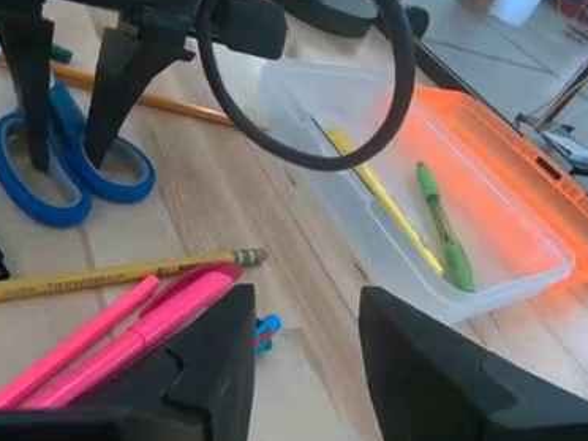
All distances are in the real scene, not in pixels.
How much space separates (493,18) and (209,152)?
213.46 inches

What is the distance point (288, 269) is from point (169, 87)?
16.7 centimetres

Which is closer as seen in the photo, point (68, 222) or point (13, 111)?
point (68, 222)

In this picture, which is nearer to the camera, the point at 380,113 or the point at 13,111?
the point at 13,111

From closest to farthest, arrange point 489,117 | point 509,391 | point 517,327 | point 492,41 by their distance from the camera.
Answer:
point 509,391 < point 517,327 < point 489,117 < point 492,41

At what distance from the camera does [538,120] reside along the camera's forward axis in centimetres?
337.1

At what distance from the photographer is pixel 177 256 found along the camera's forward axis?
0.801ft

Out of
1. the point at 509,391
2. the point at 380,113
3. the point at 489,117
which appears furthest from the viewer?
the point at 489,117

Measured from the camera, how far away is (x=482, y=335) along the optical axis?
1.003 feet

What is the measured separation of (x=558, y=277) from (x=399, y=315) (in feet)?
0.886

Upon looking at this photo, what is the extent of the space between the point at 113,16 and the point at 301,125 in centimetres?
18.8

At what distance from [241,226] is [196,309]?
73 mm

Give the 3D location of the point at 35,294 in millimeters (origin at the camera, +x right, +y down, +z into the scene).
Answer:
(-102, 29, 196)

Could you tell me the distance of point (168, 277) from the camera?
0.233 meters

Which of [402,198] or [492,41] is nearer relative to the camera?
[402,198]

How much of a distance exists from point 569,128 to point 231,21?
3863 mm

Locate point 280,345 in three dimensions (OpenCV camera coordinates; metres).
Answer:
(-0.006, 0.057, 0.234)

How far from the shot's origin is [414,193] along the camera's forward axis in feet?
1.262

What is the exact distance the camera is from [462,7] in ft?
16.568

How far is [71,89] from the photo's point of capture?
11.94 inches

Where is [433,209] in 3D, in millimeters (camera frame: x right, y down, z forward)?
(96, -8, 361)

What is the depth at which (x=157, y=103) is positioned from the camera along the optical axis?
0.325 metres

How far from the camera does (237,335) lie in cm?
8.0
